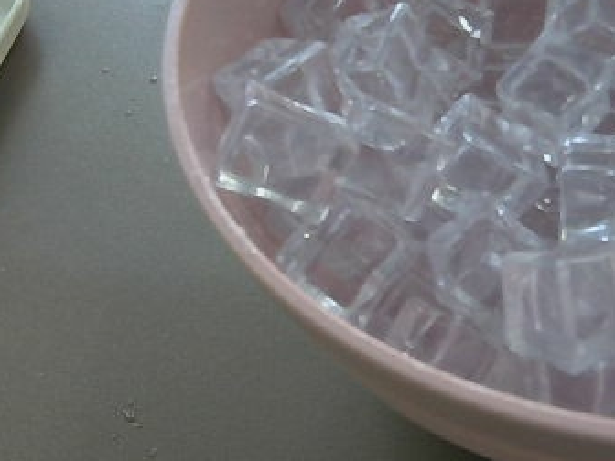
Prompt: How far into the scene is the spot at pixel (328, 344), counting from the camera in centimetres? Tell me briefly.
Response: Somewhere near 14.6 cm.

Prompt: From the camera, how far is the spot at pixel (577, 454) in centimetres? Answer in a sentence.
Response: The spot at pixel (577, 454) sits about 13.3 cm away.

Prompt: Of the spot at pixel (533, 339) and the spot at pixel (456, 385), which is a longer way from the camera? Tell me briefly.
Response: Looks like the spot at pixel (533, 339).

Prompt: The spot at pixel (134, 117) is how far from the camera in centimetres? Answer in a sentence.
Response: It's roughly 31.5 cm from the lens.

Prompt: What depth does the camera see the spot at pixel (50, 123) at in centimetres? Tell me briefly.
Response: Roughly 32.0 cm.

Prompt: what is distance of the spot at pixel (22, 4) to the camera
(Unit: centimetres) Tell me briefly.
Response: Somewhere near 35.1 cm.

